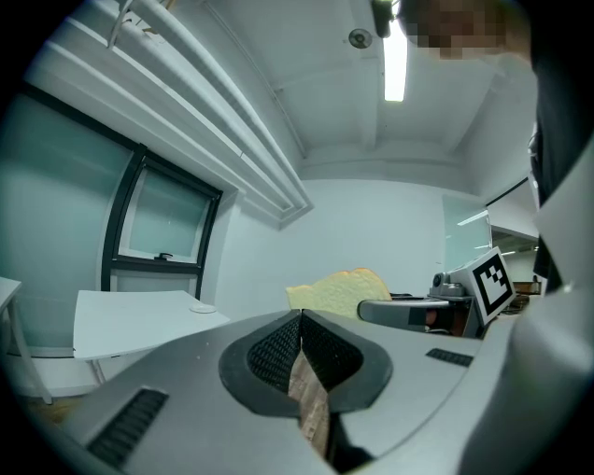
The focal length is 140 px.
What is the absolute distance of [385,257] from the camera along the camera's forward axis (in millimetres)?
1562

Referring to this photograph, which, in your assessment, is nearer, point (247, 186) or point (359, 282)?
point (359, 282)

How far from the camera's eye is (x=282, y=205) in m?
2.200

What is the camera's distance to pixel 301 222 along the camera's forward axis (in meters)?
2.087

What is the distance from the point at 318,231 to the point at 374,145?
66.57 inches

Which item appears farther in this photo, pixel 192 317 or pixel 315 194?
pixel 315 194

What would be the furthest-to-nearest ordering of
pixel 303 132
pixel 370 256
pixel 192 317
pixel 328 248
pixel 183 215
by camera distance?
1. pixel 303 132
2. pixel 328 248
3. pixel 370 256
4. pixel 183 215
5. pixel 192 317

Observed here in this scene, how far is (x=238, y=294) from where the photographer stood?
1494mm

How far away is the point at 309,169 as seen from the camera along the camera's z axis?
7.442ft

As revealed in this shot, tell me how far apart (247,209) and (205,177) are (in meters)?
0.552

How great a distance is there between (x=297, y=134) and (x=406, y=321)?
2635 millimetres

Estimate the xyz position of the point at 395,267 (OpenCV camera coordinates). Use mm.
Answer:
(1197, 363, 1489)

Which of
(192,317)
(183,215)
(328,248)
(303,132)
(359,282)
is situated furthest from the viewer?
(303,132)

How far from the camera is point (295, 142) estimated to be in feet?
6.923

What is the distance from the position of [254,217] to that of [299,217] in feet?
2.323

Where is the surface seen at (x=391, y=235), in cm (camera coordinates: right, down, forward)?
(119.6, -2.5, 158.3)

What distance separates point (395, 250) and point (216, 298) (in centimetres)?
207.3

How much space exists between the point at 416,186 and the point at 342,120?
57.74 inches

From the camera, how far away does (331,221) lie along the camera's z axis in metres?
1.923

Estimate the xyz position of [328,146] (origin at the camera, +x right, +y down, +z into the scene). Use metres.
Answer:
(0.559, -1.633, 2.252)

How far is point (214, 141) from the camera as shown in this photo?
37.33 inches

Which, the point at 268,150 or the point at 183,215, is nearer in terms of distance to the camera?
the point at 268,150

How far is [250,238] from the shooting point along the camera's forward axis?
1.656 m
